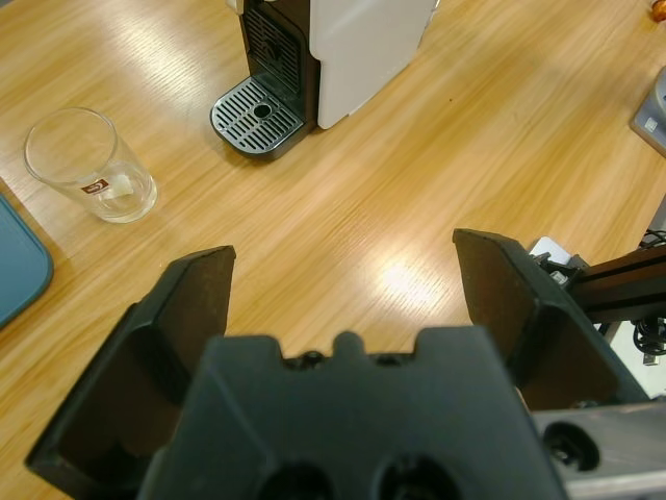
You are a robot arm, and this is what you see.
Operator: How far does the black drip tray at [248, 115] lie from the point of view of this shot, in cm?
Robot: ~33.4 cm
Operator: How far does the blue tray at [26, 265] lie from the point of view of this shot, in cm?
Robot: ~28.8 cm
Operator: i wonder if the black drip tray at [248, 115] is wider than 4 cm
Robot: Yep
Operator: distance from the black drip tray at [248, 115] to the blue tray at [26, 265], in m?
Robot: ~0.261 m
